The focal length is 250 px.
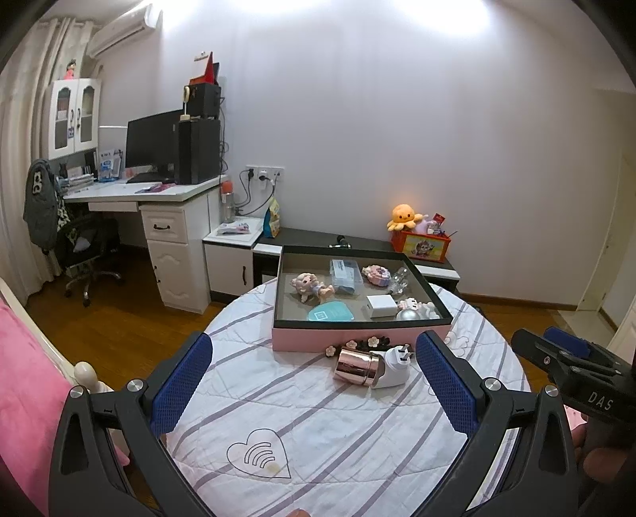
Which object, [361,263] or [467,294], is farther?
[467,294]

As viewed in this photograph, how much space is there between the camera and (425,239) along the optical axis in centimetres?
131.8

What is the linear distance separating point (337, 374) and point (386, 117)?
142.3cm

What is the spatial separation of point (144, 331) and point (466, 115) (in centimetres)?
236.4

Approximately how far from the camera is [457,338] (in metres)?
0.375

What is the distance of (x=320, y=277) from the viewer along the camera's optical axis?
0.519 meters

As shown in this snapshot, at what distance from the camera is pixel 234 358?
31.3cm

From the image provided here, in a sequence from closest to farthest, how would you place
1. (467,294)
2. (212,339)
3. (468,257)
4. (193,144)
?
(212,339) < (193,144) < (468,257) < (467,294)

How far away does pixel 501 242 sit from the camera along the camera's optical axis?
1.458m

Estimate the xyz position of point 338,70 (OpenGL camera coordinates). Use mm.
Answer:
(156, 1119, -1119)

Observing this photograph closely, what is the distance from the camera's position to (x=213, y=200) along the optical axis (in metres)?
1.346

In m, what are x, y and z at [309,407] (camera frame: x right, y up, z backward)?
(-0.002, -0.177, -0.259)

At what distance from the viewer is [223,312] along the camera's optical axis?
400 millimetres

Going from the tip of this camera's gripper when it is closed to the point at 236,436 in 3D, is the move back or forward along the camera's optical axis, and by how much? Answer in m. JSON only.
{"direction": "forward", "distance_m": 0.080}

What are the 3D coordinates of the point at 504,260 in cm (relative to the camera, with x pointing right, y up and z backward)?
(153.2, 0.7, -151.1)

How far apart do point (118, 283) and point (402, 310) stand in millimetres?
1955

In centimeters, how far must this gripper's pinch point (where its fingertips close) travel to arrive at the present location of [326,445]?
18.8

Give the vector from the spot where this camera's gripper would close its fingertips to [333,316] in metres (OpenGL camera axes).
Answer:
(0.033, -0.048, -0.230)

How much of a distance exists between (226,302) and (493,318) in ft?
6.527

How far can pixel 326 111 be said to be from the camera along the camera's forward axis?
125.0cm

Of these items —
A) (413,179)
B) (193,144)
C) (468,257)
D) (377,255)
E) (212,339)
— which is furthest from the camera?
(468,257)

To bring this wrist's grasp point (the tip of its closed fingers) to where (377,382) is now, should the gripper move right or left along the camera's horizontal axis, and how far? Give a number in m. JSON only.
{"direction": "right", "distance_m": 0.085}

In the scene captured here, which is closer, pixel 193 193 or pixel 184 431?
pixel 184 431

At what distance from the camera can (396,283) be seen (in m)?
0.478

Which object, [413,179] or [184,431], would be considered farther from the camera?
[413,179]

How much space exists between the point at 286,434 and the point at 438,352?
0.221m

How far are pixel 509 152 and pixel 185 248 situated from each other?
7.001ft
